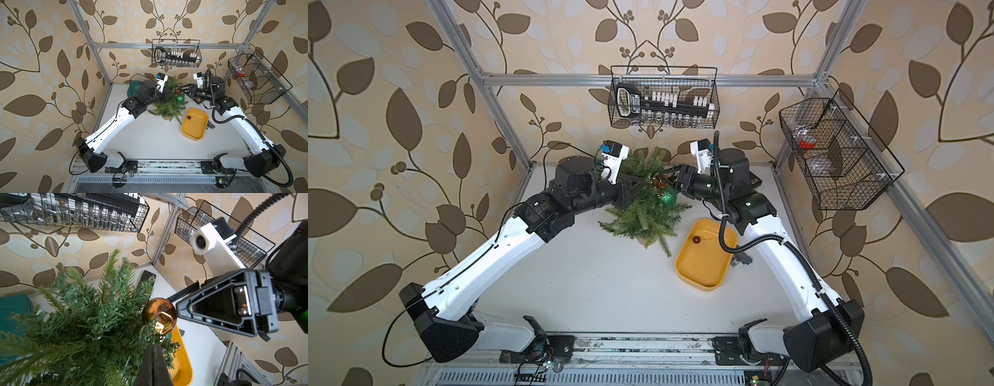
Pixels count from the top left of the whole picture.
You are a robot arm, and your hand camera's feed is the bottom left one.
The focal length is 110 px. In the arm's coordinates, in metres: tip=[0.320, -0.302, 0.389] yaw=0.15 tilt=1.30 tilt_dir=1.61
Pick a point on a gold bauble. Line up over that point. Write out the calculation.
Gold bauble: pixel (159, 315)
Going straight down, the gripper lands at: (131, 372)
Gap right in the picture ≈ 0.005 m
Gap up in the picture ≈ 0.034 m
Picture right, in the arm's axes = (cos(yaw), sin(yaw)) = (cos(0.15), sin(0.15)) = (0.989, 0.149)
Picture up, in the arm's axes = (-sin(yaw), cos(yaw)) = (-0.149, 0.989)
Move = gap right * picture right + gap up * picture up = 0.005 * (0.989, 0.149) + 0.034 * (-0.149, 0.989) = (0.000, 0.034) m
Goal = tip + move = (0.320, -0.302) + (0.000, 0.034) = (0.320, -0.268) m
Distance to move = sqrt(0.000^2 + 0.034^2) = 0.034 m
Lined up already (within 0.02 m)? 0.034 >= 0.02, so no
